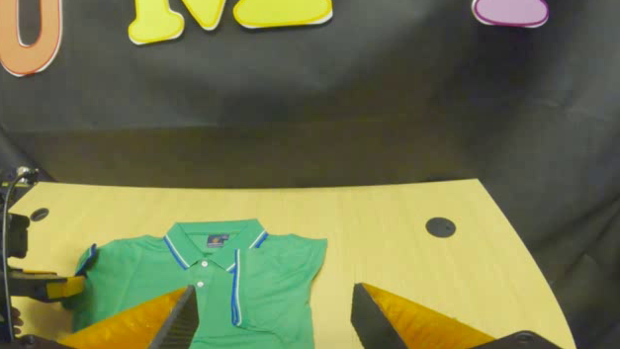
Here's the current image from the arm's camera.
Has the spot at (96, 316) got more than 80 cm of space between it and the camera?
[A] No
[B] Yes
A

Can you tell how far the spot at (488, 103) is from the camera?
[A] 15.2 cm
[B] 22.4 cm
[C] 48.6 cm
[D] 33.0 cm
C

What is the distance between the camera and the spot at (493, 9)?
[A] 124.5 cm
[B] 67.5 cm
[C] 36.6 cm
C

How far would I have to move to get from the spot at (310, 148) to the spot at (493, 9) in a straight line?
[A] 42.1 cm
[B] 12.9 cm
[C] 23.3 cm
A

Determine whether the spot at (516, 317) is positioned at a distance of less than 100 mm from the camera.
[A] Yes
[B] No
B

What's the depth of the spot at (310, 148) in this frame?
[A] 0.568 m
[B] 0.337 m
A

